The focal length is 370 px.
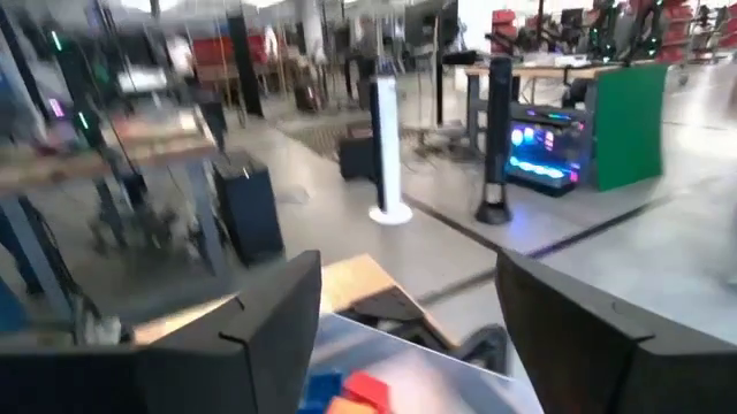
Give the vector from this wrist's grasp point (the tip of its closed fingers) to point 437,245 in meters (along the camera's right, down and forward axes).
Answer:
(0.390, 0.206, 1.995)

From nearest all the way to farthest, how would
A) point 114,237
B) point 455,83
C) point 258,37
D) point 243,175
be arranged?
point 243,175, point 114,237, point 455,83, point 258,37

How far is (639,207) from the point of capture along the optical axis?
228.9 cm

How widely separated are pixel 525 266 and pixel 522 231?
7.345 ft

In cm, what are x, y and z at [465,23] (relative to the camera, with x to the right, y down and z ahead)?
(89.5, -162.5, 332.2)

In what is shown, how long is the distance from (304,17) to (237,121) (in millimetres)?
1573

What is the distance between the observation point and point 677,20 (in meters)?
4.68

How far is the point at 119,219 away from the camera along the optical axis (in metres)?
2.33

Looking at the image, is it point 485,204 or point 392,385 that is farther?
point 485,204

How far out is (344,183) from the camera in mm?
3128

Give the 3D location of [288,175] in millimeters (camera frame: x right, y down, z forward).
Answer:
(-705, -277, 3432)

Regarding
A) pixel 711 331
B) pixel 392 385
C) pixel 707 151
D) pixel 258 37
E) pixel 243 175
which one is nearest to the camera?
pixel 392 385

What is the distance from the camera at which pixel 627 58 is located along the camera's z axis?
97.01 inches

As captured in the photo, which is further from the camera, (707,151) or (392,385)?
(707,151)

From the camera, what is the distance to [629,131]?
249.6cm

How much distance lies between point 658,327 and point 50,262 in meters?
1.71

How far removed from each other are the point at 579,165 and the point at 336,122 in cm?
303.1

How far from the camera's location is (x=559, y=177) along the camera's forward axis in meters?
2.52

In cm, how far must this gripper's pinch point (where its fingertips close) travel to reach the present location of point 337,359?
25.4

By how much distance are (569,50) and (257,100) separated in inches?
143.29

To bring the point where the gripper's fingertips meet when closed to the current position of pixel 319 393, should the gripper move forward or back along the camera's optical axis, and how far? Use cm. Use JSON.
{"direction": "forward", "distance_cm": 19.0}

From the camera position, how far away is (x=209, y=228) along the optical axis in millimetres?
1570

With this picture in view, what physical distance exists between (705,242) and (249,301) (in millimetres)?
2532

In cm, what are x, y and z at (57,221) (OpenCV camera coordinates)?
(-210.3, 10.8, 252.8)

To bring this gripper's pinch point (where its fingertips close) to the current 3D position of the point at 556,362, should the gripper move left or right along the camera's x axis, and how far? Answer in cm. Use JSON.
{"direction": "right", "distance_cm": 2.9}

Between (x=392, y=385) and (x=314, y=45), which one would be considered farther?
(x=314, y=45)

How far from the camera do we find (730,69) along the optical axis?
495.9 centimetres
